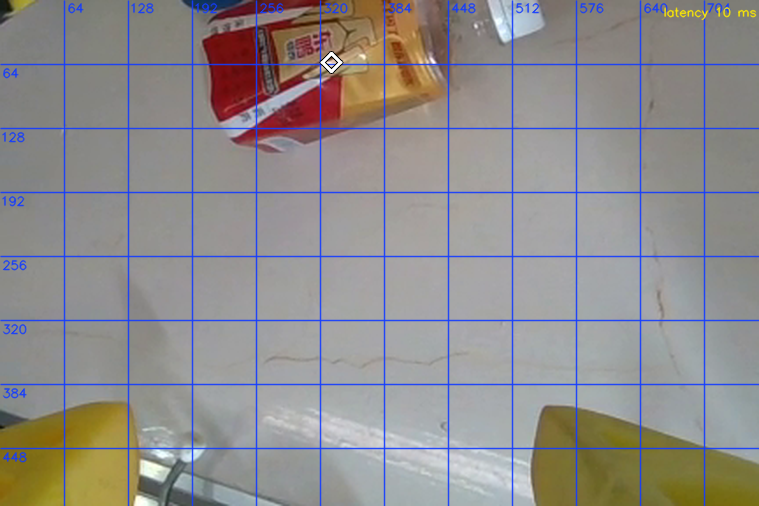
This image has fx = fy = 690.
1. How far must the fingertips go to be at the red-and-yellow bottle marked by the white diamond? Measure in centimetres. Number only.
18.3
